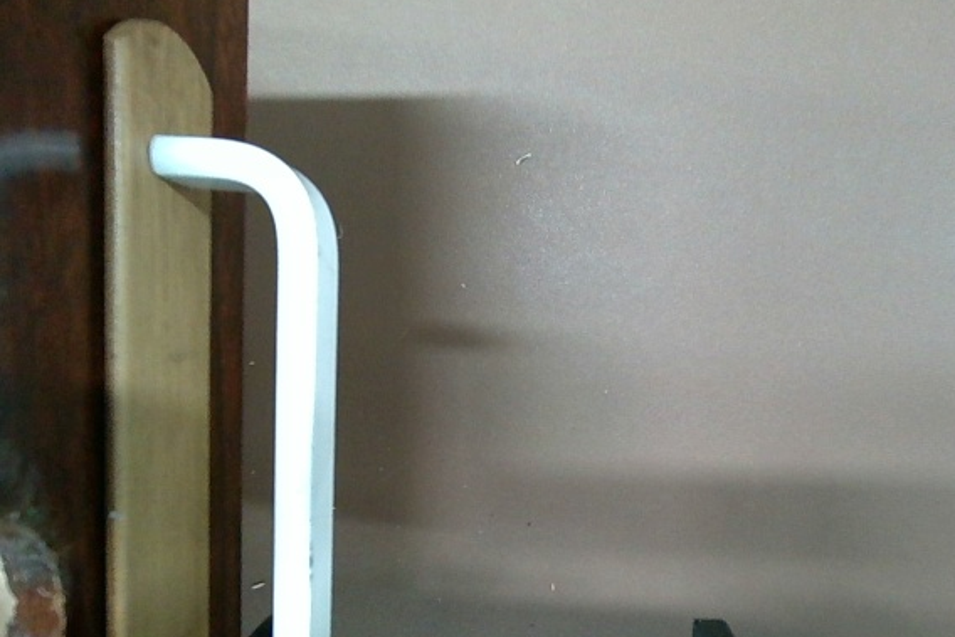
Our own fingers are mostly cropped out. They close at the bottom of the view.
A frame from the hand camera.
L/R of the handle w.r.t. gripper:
left
